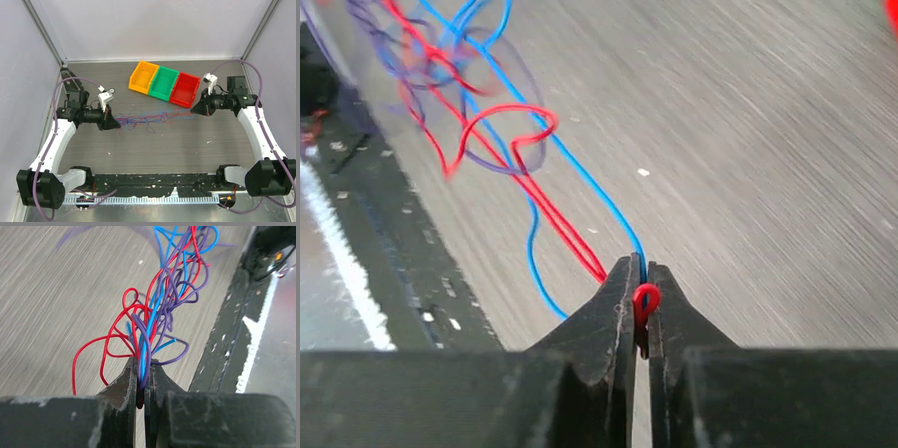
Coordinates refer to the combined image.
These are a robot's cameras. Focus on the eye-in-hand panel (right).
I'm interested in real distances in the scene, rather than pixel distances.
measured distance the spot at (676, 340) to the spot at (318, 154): 59.9 cm.
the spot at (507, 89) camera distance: 45.4 cm.
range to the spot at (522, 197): 43.3 cm.
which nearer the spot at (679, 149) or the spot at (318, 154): The spot at (679, 149).
